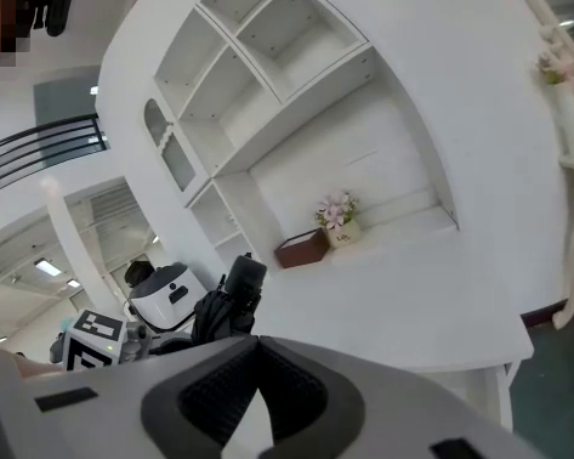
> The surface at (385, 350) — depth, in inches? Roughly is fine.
9 inches, roughly.
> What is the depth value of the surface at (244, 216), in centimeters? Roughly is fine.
The depth is 78 centimeters.
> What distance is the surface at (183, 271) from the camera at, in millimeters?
Roughly 1283 millimeters.
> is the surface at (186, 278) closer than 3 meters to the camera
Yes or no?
yes
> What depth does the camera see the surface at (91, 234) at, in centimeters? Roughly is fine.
Roughly 217 centimeters.
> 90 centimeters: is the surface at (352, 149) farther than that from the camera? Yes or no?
no
